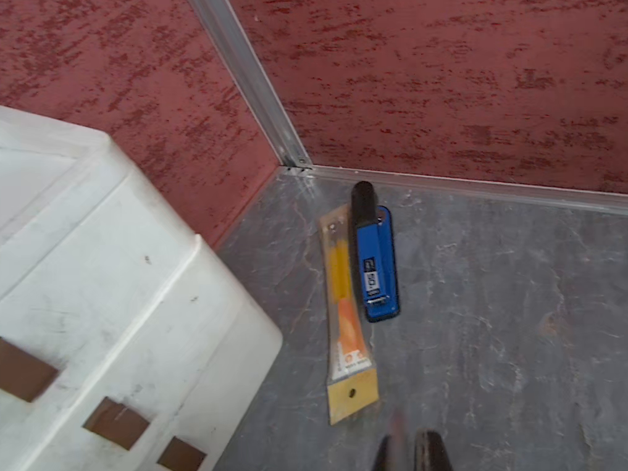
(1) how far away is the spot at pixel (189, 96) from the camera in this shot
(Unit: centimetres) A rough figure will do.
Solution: 60 cm
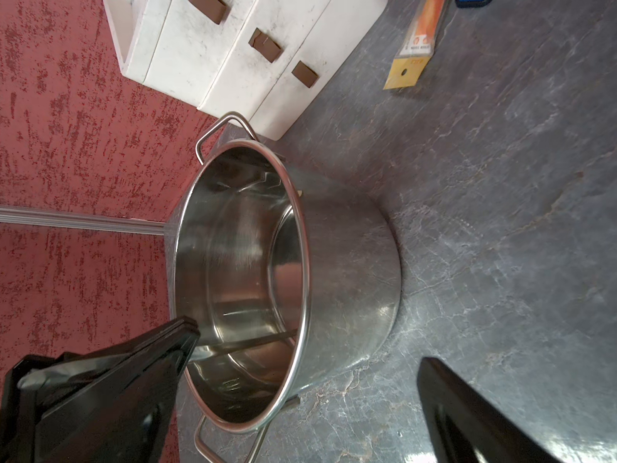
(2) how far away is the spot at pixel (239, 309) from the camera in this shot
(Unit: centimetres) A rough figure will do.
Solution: 39 cm
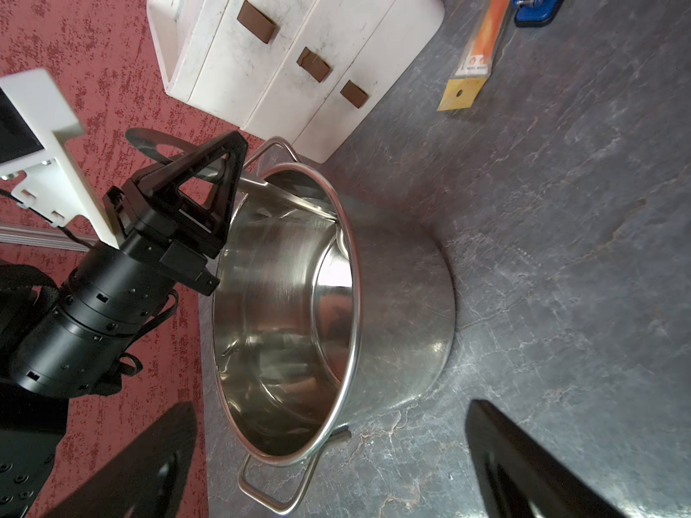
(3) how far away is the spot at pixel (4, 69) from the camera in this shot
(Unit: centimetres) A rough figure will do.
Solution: 43 cm
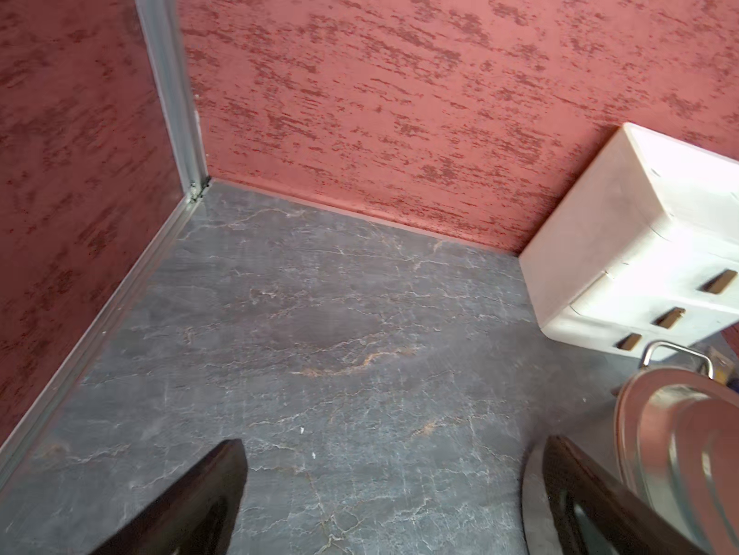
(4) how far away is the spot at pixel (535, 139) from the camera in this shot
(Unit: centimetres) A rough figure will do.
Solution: 50 cm
